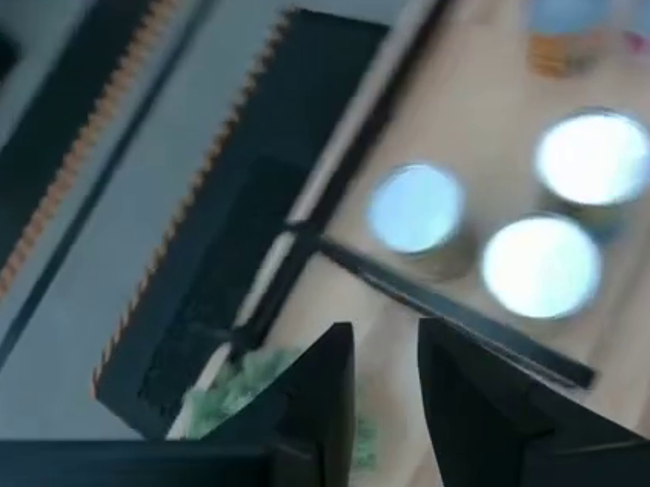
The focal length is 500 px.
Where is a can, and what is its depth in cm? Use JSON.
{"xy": [417, 209], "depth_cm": 34.4}
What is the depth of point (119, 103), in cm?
195.9
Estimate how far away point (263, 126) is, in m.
1.620
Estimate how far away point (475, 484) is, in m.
0.073
